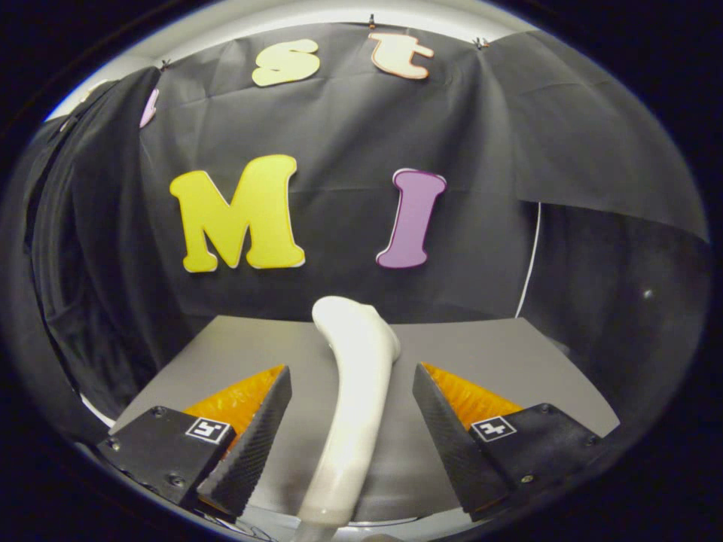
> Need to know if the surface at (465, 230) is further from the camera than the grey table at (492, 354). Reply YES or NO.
YES.
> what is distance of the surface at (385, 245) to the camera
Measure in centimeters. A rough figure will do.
62 cm.
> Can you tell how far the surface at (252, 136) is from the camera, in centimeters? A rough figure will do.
47 cm.
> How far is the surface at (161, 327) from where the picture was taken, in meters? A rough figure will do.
0.21 m.
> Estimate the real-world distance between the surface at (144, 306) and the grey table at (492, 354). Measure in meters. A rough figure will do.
0.43 m.
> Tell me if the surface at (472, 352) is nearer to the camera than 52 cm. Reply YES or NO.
YES.
